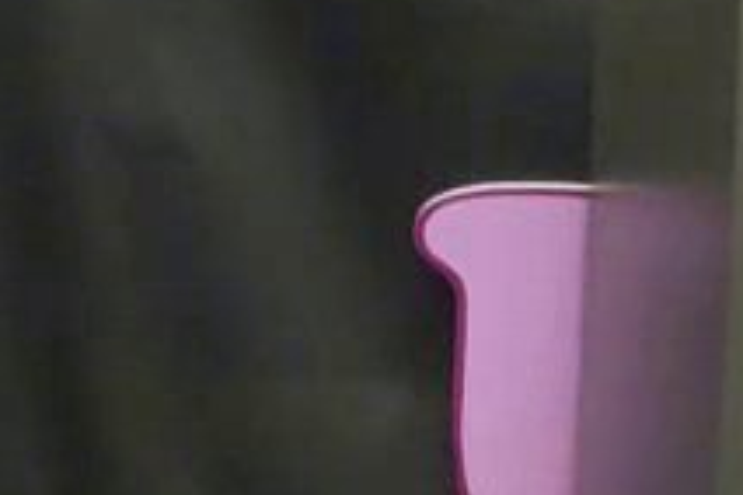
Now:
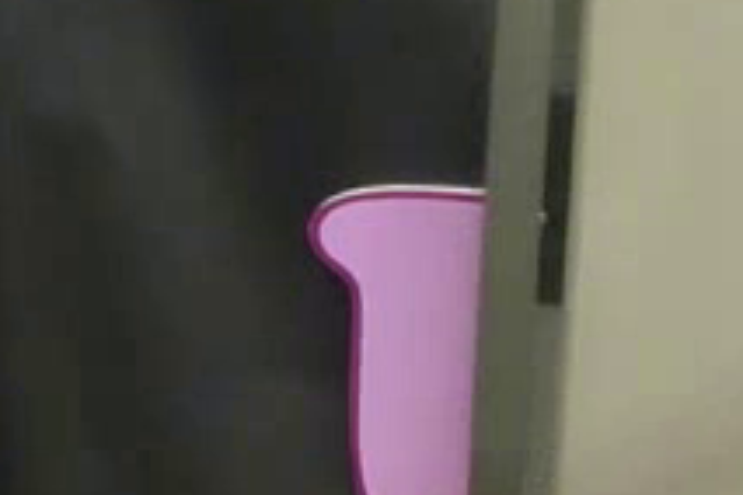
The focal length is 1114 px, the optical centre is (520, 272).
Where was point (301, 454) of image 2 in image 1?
[403, 459]
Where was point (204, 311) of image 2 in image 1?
[305, 315]
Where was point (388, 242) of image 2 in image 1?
[492, 241]
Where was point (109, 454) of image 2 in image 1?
[210, 463]
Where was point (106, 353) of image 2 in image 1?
[205, 361]
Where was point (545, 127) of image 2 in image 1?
out of view
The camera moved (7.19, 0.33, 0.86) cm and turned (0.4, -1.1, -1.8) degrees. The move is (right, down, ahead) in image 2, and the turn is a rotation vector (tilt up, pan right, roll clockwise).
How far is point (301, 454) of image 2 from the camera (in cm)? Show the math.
Same point in image 1: (403, 459)
Lens distortion: too large to triangulate
Depth by eye ≈ 65.4 cm
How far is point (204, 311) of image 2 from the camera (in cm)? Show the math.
Same point in image 1: (305, 315)
Lens distortion: too large to triangulate
Depth by eye ≈ 63.8 cm
